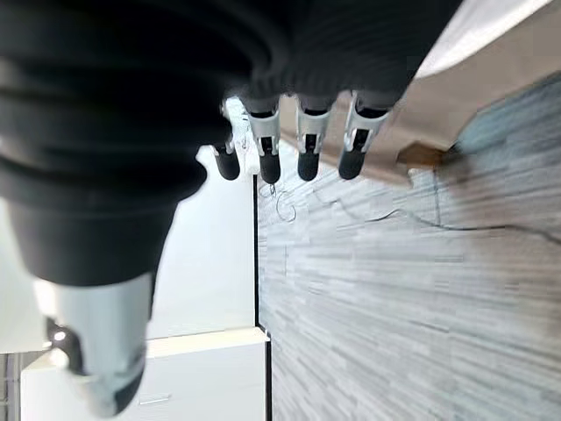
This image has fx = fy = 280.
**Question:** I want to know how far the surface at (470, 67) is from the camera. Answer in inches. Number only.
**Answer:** 12.2

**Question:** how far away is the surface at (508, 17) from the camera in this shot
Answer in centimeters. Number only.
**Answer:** 21.6

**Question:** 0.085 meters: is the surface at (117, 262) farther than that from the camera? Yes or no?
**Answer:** no

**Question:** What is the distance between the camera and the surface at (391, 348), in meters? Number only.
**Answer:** 0.873

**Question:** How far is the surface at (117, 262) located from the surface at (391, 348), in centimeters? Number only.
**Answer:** 99.1

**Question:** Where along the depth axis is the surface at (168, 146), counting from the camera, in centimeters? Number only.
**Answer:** 6.1

